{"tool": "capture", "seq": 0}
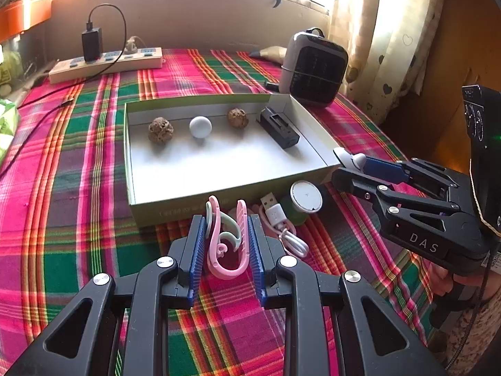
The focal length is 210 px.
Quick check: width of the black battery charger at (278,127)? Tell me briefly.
Approximately 3.1 cm.
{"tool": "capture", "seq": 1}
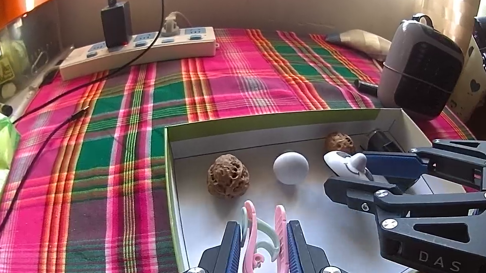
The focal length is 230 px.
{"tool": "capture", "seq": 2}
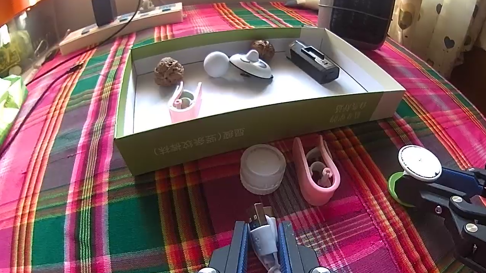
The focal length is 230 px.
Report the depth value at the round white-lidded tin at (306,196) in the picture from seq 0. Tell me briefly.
Depth: 18.0 cm.
